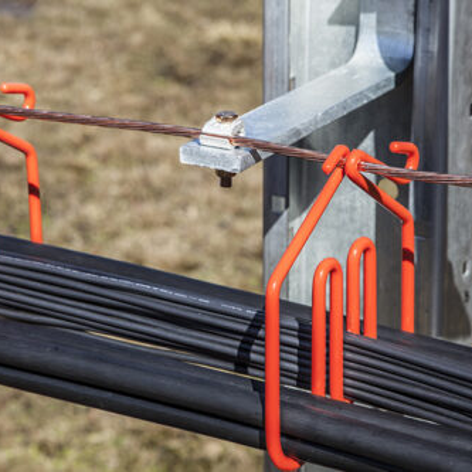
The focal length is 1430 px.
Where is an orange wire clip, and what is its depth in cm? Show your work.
Pixel: (333, 272)
Opposite edges: (274, 462), (396, 142)
Size in pixels = √((396 − 274)² + (462 − 142)²) = 342 px
True size ≈ 20.9 cm
Depth = focal length × true size ÷ size in pixels = 1430 × 20.9 ÷ 342 = 87.4 cm
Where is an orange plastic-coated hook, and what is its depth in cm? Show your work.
Pixel: (274, 311)
Opposite edges: (274, 464), (336, 146)
Size in pixels = √((336 − 274)² + (464 − 146)²) = 324 px
True size ≈ 19.3 cm
Depth = focal length × true size ÷ size in pixels = 1430 × 19.3 ÷ 324 = 85.2 cm
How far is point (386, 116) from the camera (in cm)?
110.6
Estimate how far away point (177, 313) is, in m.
0.944
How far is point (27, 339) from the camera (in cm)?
93.3
